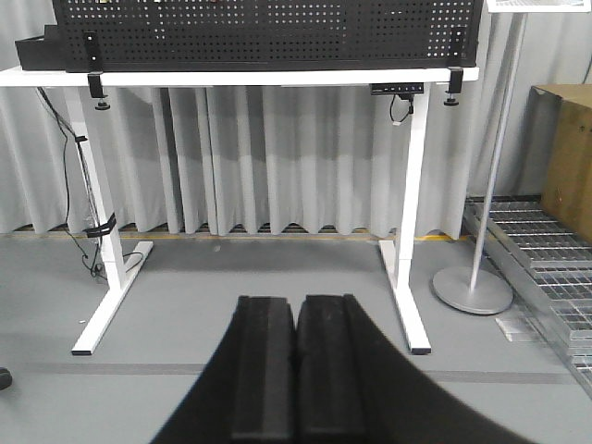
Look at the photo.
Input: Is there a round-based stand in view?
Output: yes
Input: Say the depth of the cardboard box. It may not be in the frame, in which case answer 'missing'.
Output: In camera coordinates, the cardboard box has a depth of 171 cm.
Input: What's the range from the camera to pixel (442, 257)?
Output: The z-distance from the camera to pixel (442, 257) is 192 cm.
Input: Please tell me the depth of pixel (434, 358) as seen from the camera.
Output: Pixel (434, 358) appears at a camera distance of 138 cm.
